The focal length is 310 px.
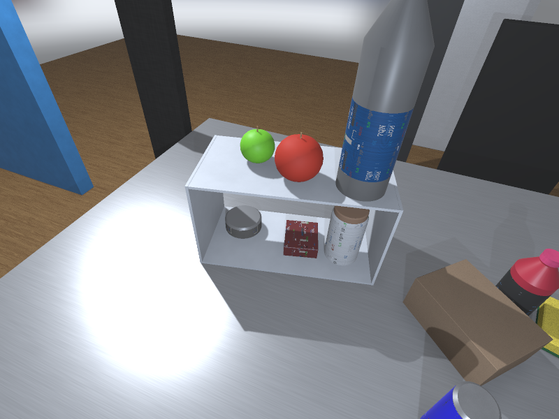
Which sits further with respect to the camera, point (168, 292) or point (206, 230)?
point (206, 230)

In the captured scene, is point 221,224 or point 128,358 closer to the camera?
point 128,358

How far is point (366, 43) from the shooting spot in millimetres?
397

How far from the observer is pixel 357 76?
433 mm

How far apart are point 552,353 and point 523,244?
286 millimetres

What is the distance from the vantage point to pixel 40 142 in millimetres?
1809

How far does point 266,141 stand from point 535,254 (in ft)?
2.23

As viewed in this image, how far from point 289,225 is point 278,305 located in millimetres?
192

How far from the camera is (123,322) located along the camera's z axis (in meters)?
0.57

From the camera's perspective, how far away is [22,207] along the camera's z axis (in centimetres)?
190.8

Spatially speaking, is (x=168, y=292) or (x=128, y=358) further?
(x=168, y=292)

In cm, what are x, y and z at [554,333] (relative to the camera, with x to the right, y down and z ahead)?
(48.4, 21.9, 55.4)

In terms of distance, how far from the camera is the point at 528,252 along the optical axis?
735 mm

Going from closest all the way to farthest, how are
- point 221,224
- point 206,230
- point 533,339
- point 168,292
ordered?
point 533,339, point 168,292, point 206,230, point 221,224

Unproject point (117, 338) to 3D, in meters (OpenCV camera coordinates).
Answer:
(-0.281, 0.223, 0.544)

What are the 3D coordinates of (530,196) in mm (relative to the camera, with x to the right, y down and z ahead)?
(715, -37, 897)

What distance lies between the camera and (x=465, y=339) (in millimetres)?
494

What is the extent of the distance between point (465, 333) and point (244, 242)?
0.45m

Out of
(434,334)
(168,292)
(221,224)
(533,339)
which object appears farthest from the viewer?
(221,224)

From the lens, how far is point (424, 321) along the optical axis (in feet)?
1.88

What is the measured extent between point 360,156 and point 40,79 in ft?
6.00

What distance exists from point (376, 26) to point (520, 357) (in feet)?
1.69

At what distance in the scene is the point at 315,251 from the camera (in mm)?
674
